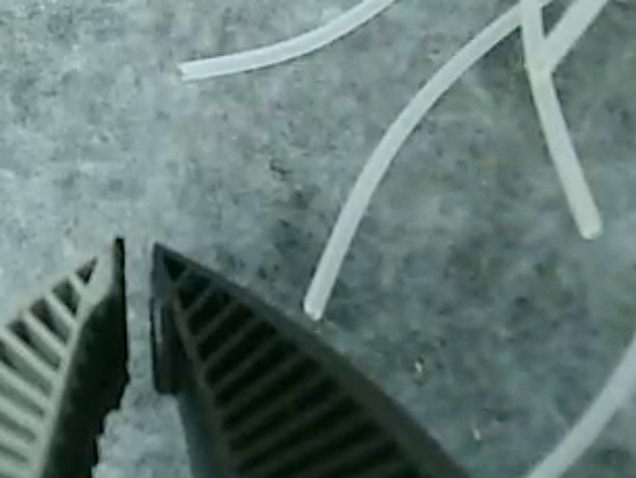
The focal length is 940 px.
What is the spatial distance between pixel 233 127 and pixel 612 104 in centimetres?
6.9

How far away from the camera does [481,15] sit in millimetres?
177

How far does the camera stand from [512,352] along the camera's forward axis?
170mm

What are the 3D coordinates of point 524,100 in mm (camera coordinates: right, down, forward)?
(38, -26, 175)

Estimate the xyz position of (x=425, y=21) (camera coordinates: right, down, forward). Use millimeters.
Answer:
(20, -41, 177)

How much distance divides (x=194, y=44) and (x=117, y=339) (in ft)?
0.229

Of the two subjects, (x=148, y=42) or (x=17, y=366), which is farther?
(x=148, y=42)

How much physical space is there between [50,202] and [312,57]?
57 mm

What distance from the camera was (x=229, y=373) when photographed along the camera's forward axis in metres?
0.110

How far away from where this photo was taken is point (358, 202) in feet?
0.566

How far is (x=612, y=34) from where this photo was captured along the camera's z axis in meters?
0.177

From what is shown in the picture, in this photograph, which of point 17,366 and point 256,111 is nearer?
point 17,366

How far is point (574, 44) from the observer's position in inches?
6.96

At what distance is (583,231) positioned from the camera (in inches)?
6.79

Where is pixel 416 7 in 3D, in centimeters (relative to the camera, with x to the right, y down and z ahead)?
(1.9, -4.4, 17.8)

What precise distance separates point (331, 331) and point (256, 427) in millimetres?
69

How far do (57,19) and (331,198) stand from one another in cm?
6.4

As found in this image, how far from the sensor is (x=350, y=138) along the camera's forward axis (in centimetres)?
17.4

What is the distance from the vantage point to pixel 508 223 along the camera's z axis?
0.173 metres
